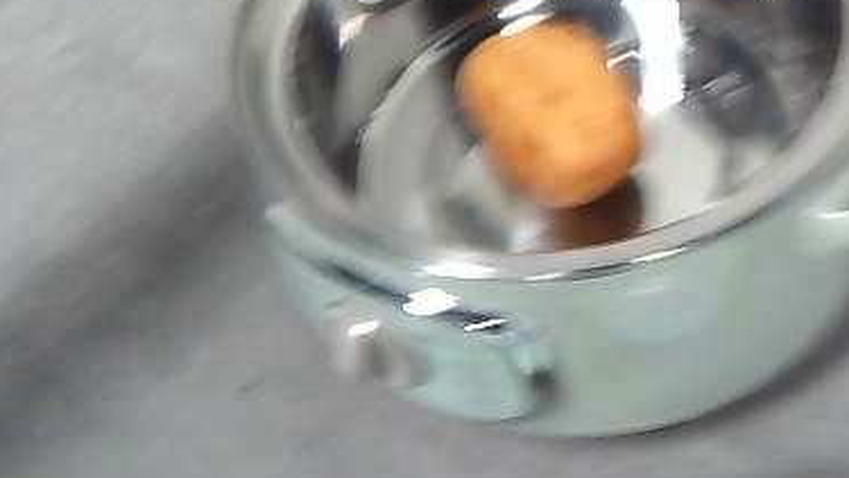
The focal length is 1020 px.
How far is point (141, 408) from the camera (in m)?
0.47
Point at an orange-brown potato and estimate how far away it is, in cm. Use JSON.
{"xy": [551, 112], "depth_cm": 38.4}
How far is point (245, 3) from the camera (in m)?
0.39
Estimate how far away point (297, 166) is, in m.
0.36
